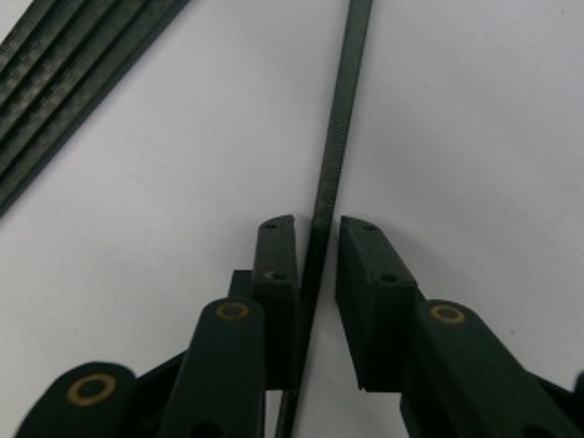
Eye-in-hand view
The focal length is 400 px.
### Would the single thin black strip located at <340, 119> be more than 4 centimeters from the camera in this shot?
yep

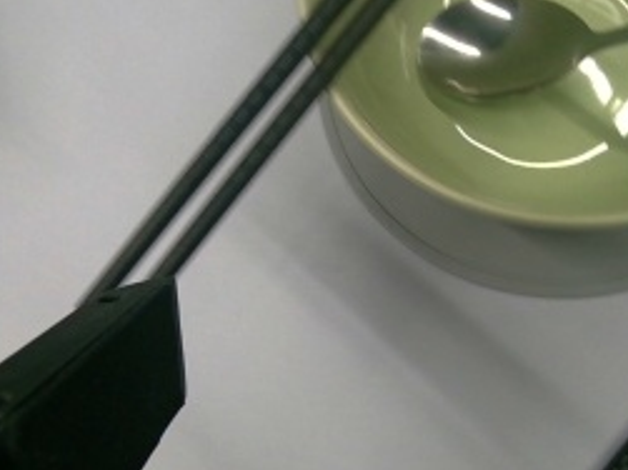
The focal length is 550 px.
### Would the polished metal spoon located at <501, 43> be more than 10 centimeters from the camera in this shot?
yep

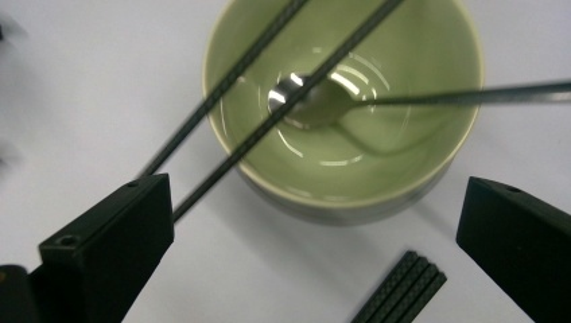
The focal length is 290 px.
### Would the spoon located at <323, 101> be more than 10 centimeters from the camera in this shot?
yep

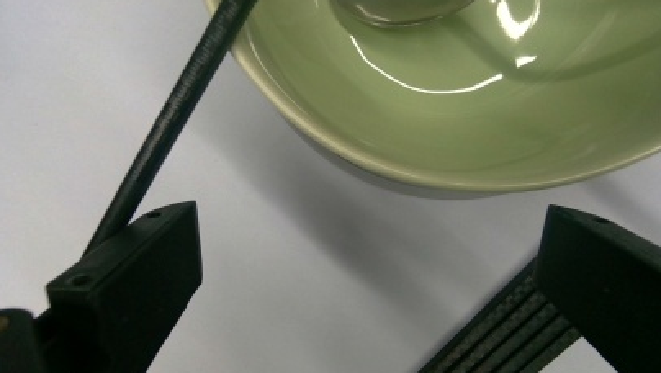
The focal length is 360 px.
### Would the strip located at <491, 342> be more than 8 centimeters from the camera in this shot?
yep

